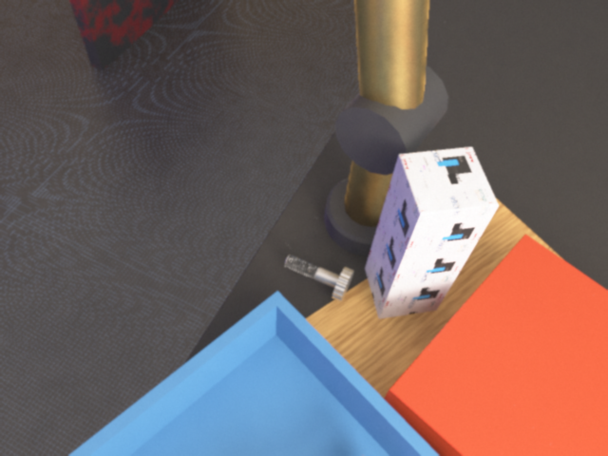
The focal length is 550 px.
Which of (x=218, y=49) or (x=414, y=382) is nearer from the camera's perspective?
(x=414, y=382)

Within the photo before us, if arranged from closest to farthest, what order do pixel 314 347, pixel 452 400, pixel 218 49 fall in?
pixel 452 400
pixel 314 347
pixel 218 49

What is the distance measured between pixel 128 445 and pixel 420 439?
0.264 meters

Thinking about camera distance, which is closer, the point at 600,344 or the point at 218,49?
the point at 600,344

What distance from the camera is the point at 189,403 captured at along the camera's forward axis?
54.9 centimetres

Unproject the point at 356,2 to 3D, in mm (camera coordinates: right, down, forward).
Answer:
(43, -183, 447)

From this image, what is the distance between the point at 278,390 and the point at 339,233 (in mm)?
194

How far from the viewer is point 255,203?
64.05 inches

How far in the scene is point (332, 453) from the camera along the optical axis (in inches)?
21.14

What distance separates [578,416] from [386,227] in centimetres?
24.0

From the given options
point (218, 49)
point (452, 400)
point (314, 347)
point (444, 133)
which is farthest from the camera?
point (218, 49)

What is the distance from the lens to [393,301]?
0.588 m

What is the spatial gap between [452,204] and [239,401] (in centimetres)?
29.1

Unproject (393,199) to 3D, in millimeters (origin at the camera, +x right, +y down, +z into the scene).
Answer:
(84, -26, 516)

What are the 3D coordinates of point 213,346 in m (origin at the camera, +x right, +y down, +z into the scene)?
(-0.085, 0.111, 0.516)

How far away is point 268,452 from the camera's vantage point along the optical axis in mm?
534

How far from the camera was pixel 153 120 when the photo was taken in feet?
5.872

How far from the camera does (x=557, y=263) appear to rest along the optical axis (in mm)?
574

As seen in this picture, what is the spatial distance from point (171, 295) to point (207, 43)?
1025 millimetres

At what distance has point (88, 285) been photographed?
4.763 ft

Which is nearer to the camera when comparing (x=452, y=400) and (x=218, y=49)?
(x=452, y=400)

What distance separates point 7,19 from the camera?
202.8cm

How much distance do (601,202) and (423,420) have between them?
1.440 ft
